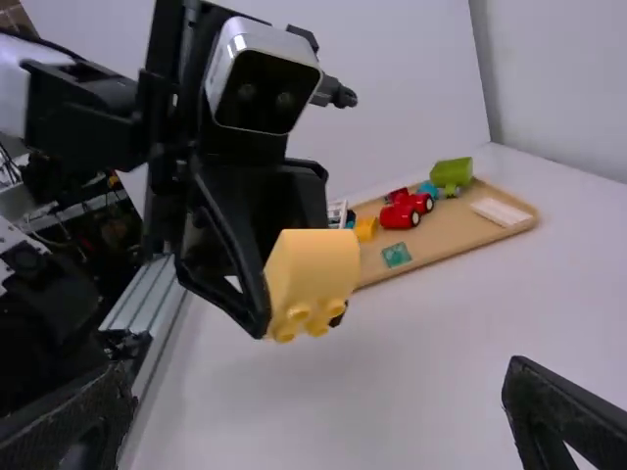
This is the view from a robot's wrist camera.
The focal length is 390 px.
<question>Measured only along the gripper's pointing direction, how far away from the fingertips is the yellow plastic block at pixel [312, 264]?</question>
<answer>5.1 centimetres or so.</answer>
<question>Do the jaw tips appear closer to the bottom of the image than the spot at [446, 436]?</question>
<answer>No.</answer>
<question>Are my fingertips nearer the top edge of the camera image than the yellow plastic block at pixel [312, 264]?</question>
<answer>No.</answer>
